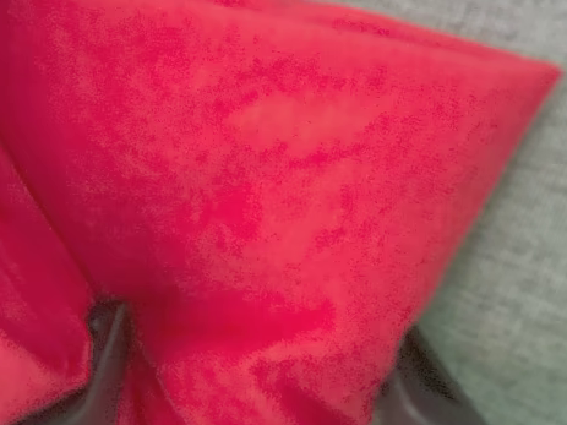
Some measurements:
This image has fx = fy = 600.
How much distance separates the camera from the spot at (506, 123)? No need to be exact. -> 9 cm
What's the depth of the spot at (146, 118) in this frame? No need to be exact. -> 10 cm
Could you estimate how far the spot at (257, 44) is from the camera? No need to be exact. -> 9 cm
Tell me the distance from the viewpoint to the spot at (141, 254). No need to be exact. -> 10 cm
How far does the spot at (172, 259) lie from the point of view of this shot? No need to be exact. -> 10 cm
I want to know how far the spot at (136, 14) is from the camera. No need to be exact. -> 10 cm
How far apart, point to point, are the spot at (141, 254) and the spot at (146, 118)? No need to be exact. -> 2 cm
